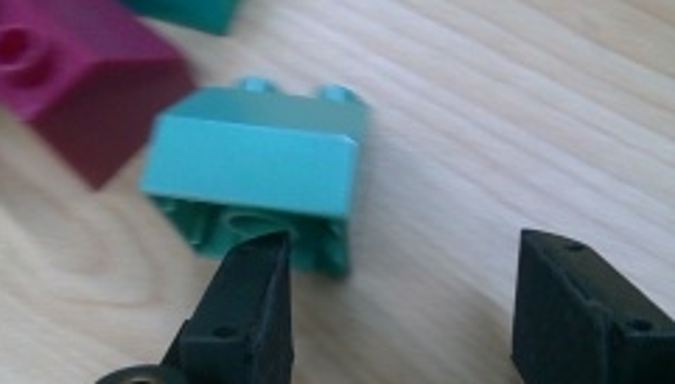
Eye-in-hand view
Given the spot at [236, 348] and the spot at [368, 329], return the one closer to the camera. spot at [236, 348]
Let me know the depth of the spot at [292, 192]. I need it in m. Digits only. 0.093
How far back from the lens is the spot at [558, 60] (m)? Digits only. 0.133
What distance is the spot at [665, 7] from the camera at (m)? Digits only. 0.138
Please tell me the depth of the spot at [561, 12] as seen from the camera. I need it in m. Digits only. 0.138
